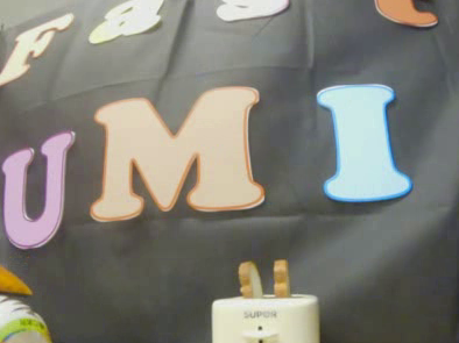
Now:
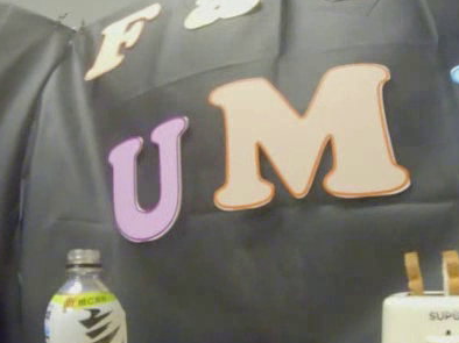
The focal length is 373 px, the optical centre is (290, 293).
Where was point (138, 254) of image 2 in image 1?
[24, 259]
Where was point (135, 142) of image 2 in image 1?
[27, 153]
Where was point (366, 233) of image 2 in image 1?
[222, 243]
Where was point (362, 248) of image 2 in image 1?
[219, 256]
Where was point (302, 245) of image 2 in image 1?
[166, 254]
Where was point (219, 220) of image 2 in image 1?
[95, 230]
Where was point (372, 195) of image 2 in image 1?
[229, 209]
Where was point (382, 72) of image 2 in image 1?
[252, 95]
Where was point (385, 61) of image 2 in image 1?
[257, 84]
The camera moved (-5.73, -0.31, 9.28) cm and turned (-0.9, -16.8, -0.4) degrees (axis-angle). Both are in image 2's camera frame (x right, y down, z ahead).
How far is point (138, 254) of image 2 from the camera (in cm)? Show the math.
Match in image 1: (24, 259)
Lens distortion: too large to triangulate
Estimated depth ≈ 87.6 cm
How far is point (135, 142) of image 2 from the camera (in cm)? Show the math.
Match in image 1: (27, 153)
Lens distortion: too large to triangulate
Estimated depth ≈ 86.3 cm
